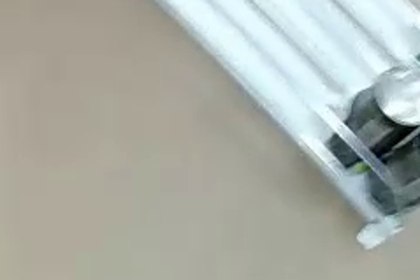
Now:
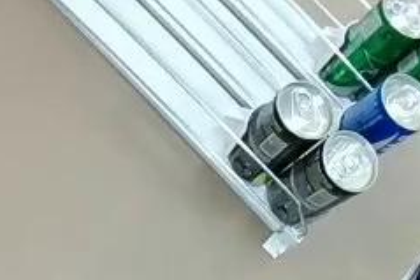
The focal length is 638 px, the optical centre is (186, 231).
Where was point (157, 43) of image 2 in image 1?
[251, 29]
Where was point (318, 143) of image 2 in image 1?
[418, 130]
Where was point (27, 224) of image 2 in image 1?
[121, 212]
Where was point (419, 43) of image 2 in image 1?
out of view
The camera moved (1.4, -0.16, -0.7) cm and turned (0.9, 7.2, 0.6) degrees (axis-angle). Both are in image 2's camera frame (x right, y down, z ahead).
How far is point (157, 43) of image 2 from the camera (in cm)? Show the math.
Same point in image 1: (251, 29)
Lens distortion: too large to triangulate
Estimated depth ≈ 60.3 cm
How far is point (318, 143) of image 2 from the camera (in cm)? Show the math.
Same point in image 1: (418, 130)
Lens distortion: too large to triangulate
Estimated depth ≈ 50.4 cm
